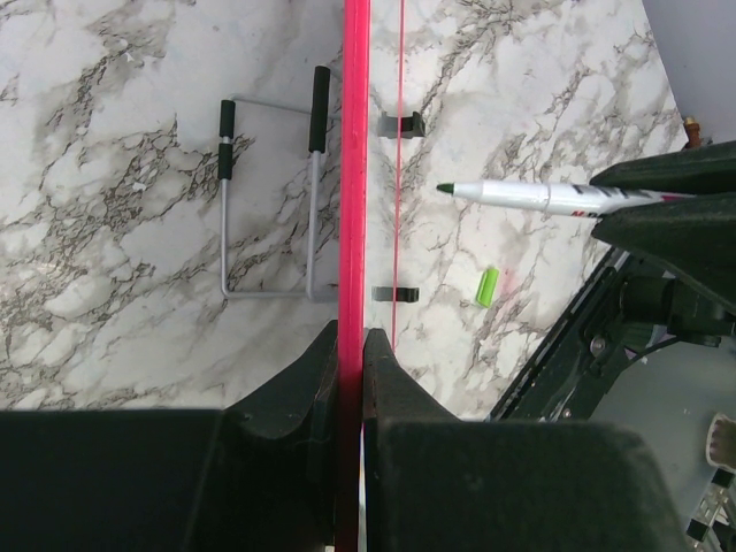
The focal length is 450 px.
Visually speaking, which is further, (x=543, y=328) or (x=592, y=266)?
(x=592, y=266)

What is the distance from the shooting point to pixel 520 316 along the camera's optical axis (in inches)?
20.48

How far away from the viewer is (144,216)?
316 millimetres

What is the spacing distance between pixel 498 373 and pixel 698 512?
586 millimetres

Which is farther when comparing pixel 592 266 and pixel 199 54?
pixel 592 266

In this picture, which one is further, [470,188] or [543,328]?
[543,328]

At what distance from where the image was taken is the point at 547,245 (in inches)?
21.07

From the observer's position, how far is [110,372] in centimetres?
31.4

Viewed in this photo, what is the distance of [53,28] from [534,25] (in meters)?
0.46

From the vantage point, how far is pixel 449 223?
0.46m

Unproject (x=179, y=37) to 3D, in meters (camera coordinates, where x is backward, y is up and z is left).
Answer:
(-0.318, 0.174, 0.136)

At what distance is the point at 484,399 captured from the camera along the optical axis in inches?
19.77

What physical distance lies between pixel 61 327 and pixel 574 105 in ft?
1.87

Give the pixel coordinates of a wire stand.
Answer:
[270,196]

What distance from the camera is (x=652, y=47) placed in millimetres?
614

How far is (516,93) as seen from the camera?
1.608 ft

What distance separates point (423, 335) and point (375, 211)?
134 millimetres

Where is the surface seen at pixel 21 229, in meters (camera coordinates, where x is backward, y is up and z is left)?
(-0.282, 0.033, 0.221)
